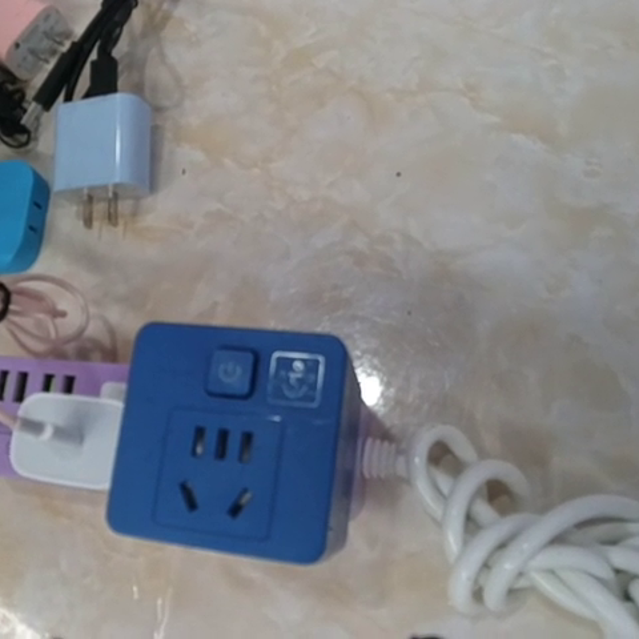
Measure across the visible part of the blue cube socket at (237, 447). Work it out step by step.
Physical size ≈ 5.7 cm
Opposite edges: (222, 551), (254, 331)
Apparent size = √((254 - 222)² + (551 - 331)²) = 222 px
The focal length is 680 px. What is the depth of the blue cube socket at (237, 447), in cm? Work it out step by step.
Depth = focal length × physical size / apparent size = 680 × 5.7 / 222 = 17.5 cm
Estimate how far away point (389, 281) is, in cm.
26.5
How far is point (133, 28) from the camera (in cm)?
34.5
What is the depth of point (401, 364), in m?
0.25
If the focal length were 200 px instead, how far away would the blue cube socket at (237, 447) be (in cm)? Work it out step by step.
Depth = focal length × physical size / apparent size = 200 × 5.7 / 222 = 5.1 cm
